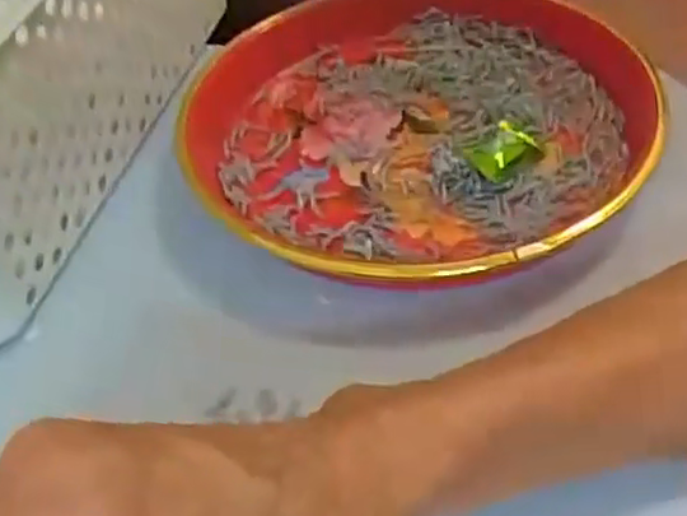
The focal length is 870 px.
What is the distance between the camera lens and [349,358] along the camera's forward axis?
1.113 feet

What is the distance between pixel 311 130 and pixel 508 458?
0.24m

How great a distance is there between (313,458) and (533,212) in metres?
0.19

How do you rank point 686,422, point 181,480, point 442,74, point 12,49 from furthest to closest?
point 442,74 > point 12,49 > point 686,422 > point 181,480

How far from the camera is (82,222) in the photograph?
0.39m

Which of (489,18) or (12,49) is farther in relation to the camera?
(489,18)

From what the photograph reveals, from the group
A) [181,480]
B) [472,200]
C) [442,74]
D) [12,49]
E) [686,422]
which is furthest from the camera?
[442,74]

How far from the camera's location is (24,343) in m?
0.36

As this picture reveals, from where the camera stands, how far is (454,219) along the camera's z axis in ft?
1.23

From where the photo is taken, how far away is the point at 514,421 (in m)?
0.24

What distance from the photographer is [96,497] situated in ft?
0.60

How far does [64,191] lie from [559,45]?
0.26 meters

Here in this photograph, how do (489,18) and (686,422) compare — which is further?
(489,18)

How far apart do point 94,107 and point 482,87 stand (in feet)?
0.61

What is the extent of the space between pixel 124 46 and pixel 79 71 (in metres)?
0.04

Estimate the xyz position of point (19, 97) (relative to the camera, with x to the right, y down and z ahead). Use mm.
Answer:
(-118, -59, 336)

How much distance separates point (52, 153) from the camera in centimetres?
36.5

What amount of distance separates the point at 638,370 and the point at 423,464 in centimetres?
7.8

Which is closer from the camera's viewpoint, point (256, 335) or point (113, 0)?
point (256, 335)

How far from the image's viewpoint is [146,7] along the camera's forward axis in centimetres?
43.3

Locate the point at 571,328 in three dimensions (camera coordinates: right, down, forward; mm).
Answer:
(74, 23, 274)

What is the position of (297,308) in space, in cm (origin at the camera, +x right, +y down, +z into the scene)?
(-1.8, 2.0, 35.6)

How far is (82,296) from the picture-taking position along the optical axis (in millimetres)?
373
